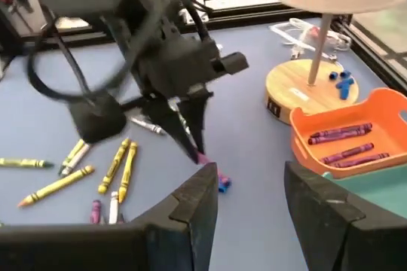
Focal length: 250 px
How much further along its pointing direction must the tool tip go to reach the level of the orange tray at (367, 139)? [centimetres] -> 21.8 centimetres
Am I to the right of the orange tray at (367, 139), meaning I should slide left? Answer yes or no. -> no
